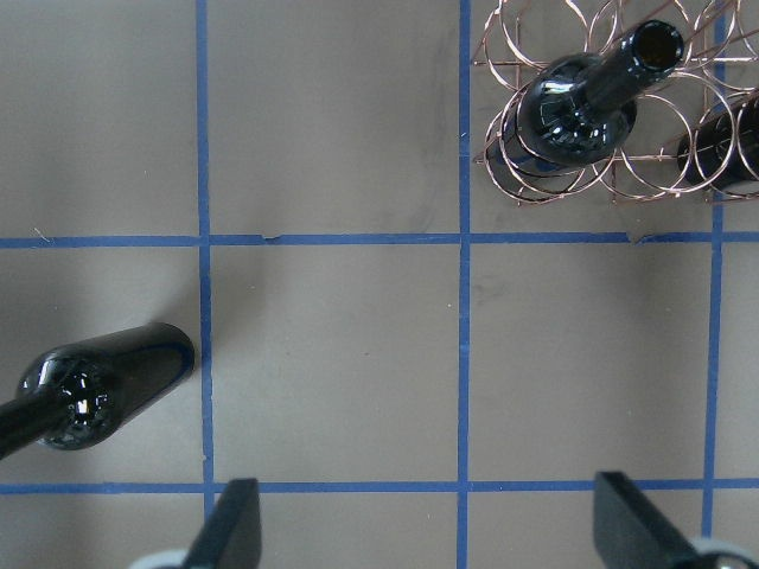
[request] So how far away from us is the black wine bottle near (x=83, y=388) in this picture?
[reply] 35.7 cm
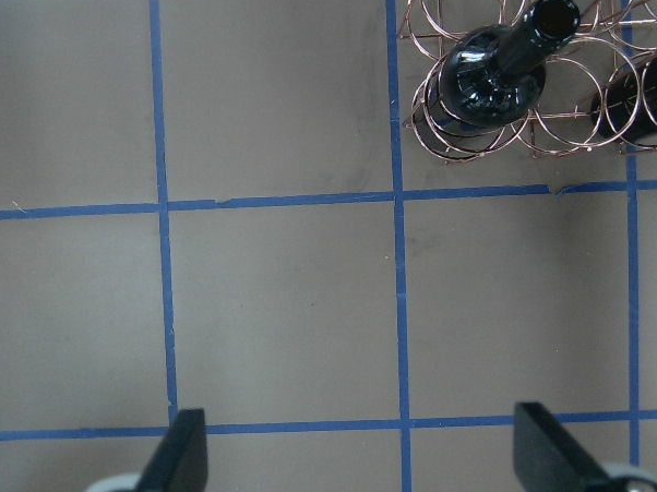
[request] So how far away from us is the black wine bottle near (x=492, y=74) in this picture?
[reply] 33.4 cm
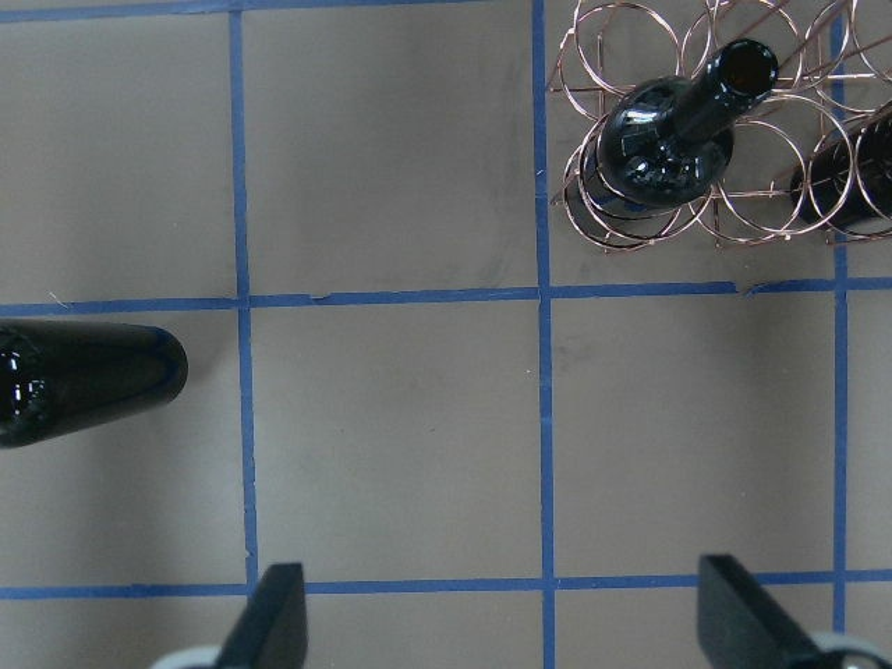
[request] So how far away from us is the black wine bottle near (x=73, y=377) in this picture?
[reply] 36.6 cm
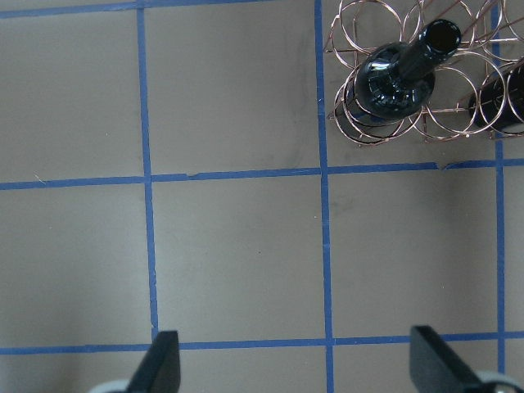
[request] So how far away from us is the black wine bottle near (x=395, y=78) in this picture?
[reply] 33.2 cm
